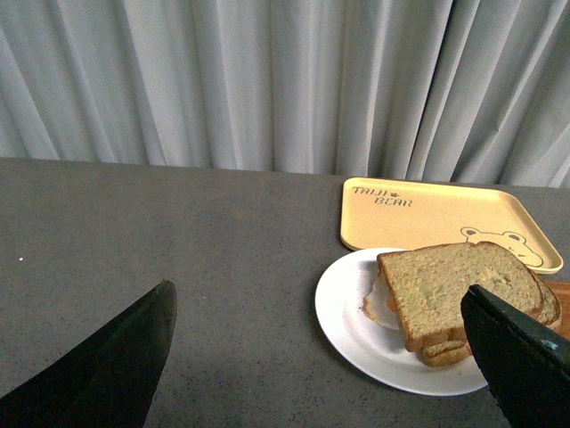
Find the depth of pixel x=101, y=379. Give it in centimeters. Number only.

6.7

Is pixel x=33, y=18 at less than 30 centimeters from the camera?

No

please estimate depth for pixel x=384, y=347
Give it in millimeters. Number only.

367

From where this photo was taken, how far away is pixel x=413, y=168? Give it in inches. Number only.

27.8

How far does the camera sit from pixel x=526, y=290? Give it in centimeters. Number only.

33.9

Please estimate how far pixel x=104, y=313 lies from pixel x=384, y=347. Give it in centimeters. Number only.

31.4

